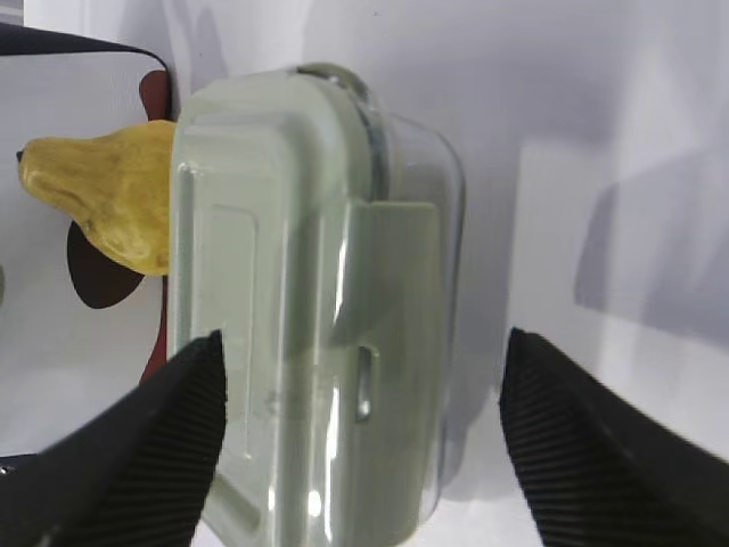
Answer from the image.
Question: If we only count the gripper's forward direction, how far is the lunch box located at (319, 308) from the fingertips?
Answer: 1.3 cm

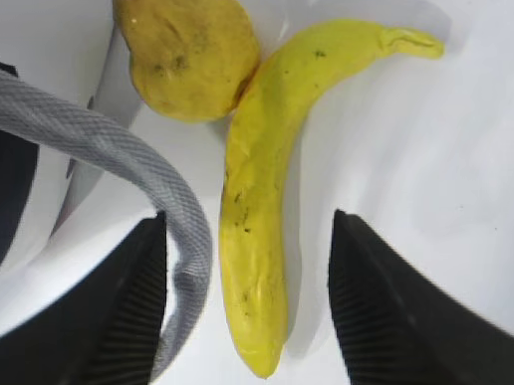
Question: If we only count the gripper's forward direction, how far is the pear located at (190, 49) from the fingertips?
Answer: 12.8 cm

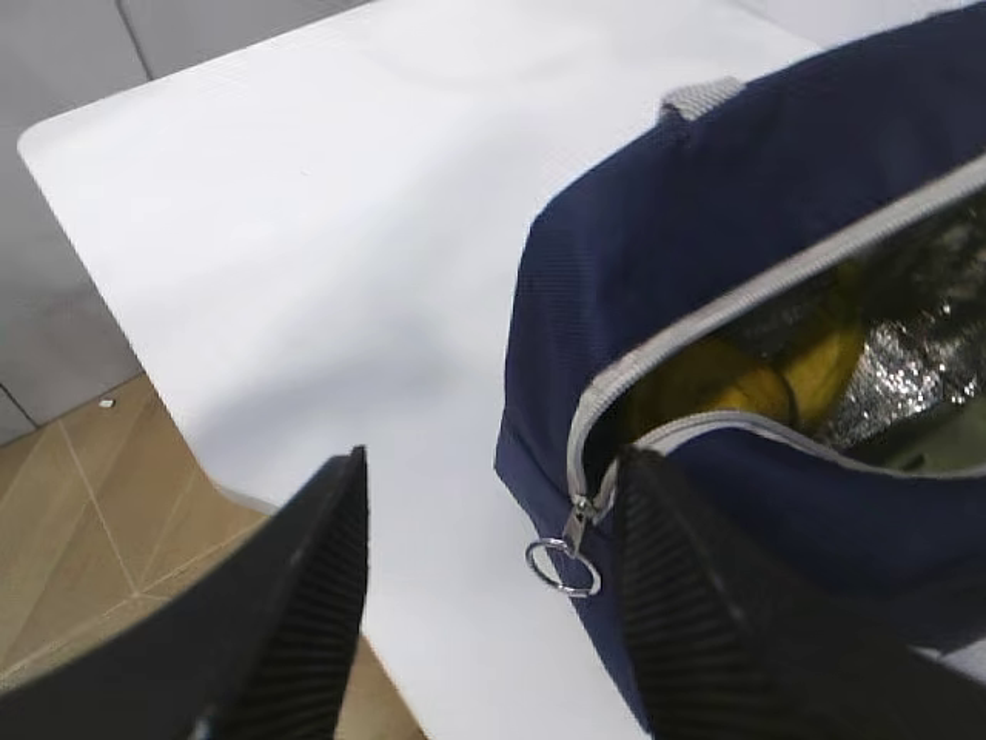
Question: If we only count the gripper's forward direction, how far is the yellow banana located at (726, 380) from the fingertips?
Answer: 16.7 cm

